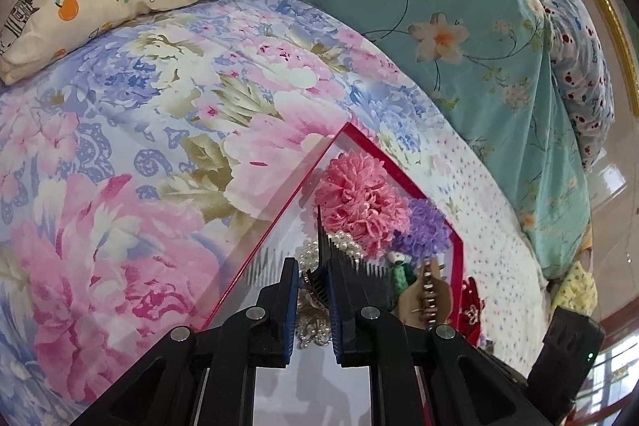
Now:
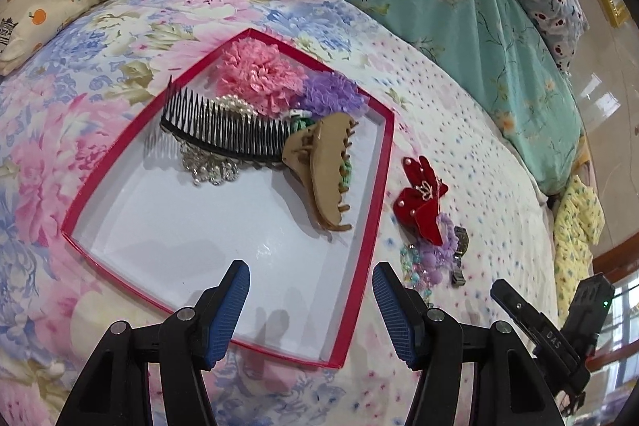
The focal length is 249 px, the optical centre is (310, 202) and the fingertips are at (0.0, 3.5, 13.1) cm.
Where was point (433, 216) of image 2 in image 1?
[476, 339]
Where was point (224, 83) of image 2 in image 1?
[335, 215]
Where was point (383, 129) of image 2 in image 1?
[452, 258]
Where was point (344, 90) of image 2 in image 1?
[434, 223]
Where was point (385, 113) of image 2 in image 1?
[456, 242]
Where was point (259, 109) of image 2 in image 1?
[363, 248]
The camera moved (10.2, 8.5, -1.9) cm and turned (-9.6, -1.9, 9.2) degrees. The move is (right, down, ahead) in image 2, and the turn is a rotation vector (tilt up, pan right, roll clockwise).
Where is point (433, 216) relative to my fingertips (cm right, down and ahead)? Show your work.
Match in image 1: (476, 339)
Lens distortion: too large to triangulate
Estimated depth ≈ 26.9 cm
Right of the camera ≈ 14.5 cm
Down from the camera ≈ 1.7 cm
Offset = (right, down, depth) − fingertips = (14.5, 1.7, 26.9) − (0.0, 3.5, 13.1) = (14.5, -1.8, 13.8) cm
Is that point where the fingertips would close? no
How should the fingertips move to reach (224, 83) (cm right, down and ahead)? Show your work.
Match in image 1: (335, 215)
Lens distortion: too large to triangulate
Estimated depth ≈ 19.6 cm
Right of the camera ≈ -7.7 cm
Down from the camera ≈ -10.7 cm
Offset = (right, down, depth) − fingertips = (-7.7, -10.7, 19.6) − (0.0, 3.5, 13.1) = (-7.7, -14.2, 6.5) cm
Is that point where the fingertips would close? no
